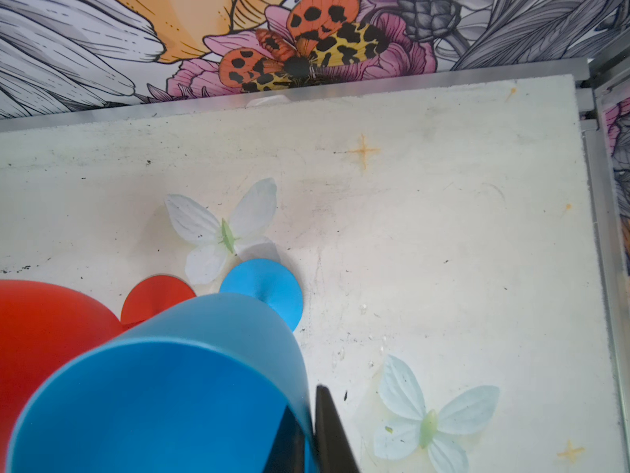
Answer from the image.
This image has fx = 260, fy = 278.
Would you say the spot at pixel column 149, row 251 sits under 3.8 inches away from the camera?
No
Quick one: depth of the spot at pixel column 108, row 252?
About 9.5 inches
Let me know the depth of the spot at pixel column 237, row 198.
About 9.7 inches
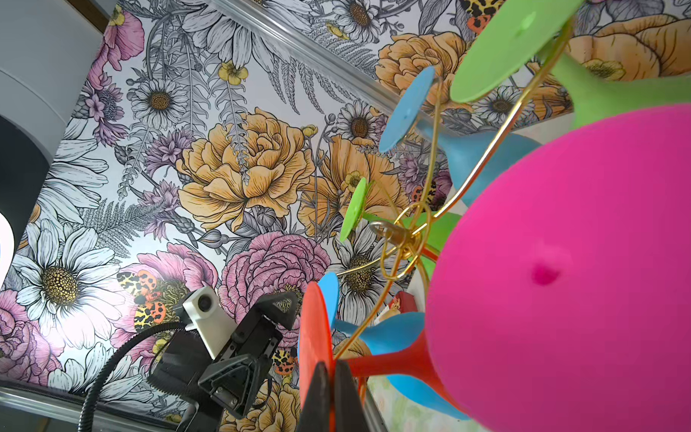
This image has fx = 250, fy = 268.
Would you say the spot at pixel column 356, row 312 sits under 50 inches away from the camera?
Yes
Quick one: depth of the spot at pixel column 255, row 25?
About 25.5 inches
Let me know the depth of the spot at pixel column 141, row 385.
About 24.6 inches
